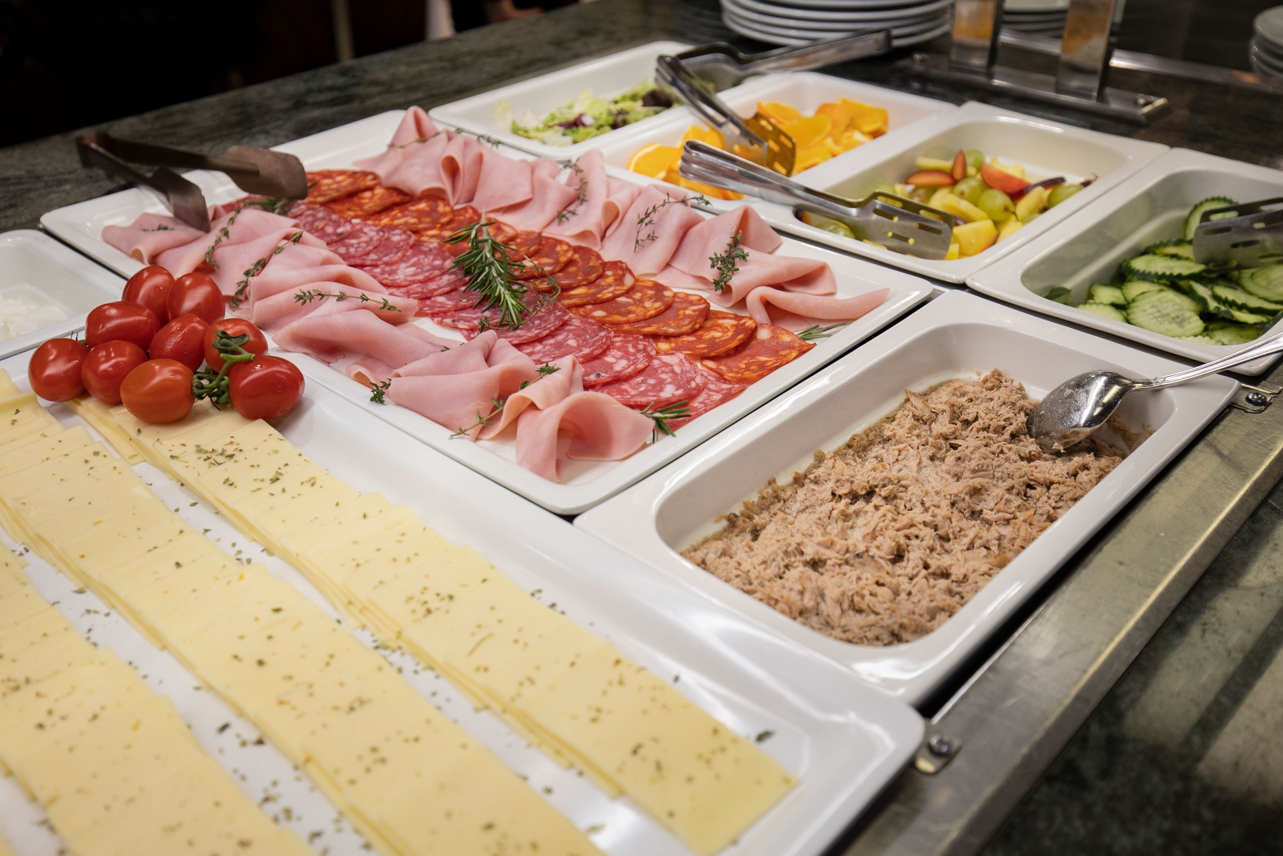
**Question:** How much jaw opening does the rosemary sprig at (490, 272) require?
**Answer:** about 3.6 centimetres

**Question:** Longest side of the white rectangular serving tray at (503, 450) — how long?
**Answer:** about 46.7 centimetres

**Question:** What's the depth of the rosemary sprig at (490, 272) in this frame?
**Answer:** about 80.9 centimetres

